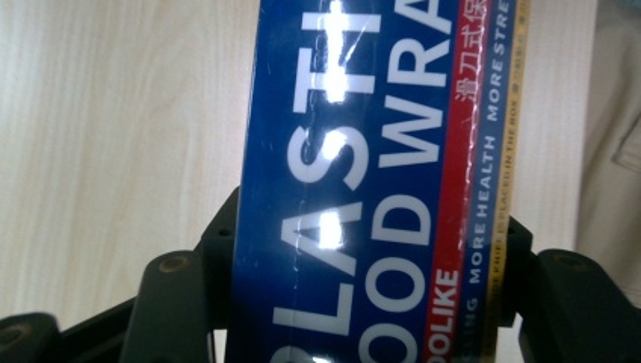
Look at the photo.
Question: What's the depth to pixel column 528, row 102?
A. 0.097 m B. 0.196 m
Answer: B

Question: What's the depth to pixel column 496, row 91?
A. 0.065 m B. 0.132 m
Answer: A

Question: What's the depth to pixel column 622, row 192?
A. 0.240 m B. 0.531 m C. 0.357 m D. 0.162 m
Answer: A

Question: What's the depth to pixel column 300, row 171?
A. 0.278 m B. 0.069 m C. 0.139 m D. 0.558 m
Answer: B

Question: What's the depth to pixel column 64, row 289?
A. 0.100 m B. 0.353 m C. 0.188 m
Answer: C

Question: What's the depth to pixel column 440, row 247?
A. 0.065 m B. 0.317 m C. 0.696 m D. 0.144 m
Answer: A

